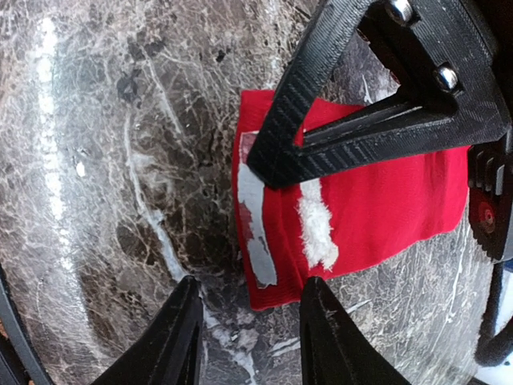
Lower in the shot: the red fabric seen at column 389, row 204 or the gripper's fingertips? the gripper's fingertips
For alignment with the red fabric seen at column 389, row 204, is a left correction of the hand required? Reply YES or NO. NO
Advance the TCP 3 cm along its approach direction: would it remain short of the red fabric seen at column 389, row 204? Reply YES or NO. YES
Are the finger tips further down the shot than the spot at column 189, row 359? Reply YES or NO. NO
